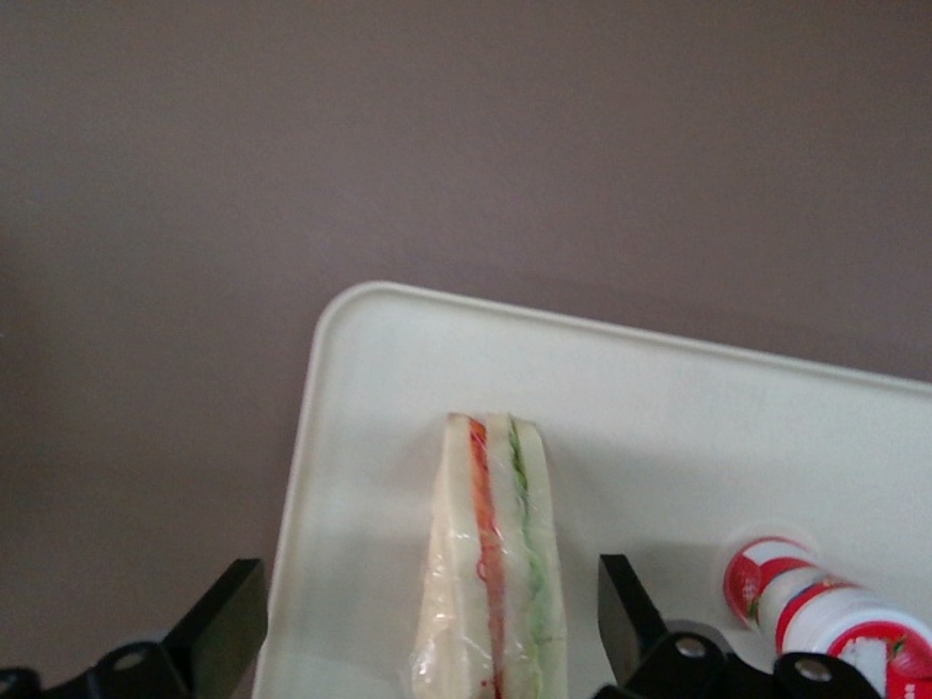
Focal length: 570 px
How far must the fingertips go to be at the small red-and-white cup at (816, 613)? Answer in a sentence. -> The small red-and-white cup at (816, 613) is located 17.2cm from the end effector's fingertips.
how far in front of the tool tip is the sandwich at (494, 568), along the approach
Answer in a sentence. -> The along-axis distance from the fingertips to the sandwich at (494, 568) works out to 6.0cm.
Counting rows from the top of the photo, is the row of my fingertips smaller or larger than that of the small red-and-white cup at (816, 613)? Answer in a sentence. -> The row number is smaller for the fingertips.
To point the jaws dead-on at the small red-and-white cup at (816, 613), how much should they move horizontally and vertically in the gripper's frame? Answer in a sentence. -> In the gripper's own frame, pointing the fingers straight at the small red-and-white cup at (816, 613) calls for a shift of 15.2cm to the right and 6.0cm down.
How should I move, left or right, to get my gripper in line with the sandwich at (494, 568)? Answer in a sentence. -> Compared with the jaws, the sandwich at (494, 568) is off to the right.
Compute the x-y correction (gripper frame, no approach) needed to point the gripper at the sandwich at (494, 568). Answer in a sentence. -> In the gripper frame, pointing the fingers straight at the sandwich at (494, 568) calls for a shift of 2.2cm to the right and 4.4cm down.
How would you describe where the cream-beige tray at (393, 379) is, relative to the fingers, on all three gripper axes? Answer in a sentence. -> To touch the cream-beige tray at (393, 379), the robot must shift its gripper 2.7cm to the left, 2.0cm up and 13.4cm forward.
